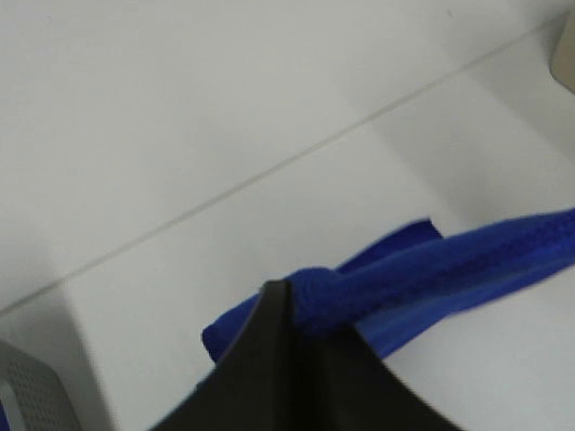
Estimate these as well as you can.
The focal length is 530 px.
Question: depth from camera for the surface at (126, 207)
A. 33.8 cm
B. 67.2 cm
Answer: B

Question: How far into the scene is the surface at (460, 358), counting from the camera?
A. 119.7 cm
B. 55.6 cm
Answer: B

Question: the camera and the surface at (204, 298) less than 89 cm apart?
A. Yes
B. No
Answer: A

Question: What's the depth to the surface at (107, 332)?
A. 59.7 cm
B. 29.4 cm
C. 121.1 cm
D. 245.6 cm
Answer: A

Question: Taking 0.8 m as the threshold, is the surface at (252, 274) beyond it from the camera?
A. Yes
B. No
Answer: B

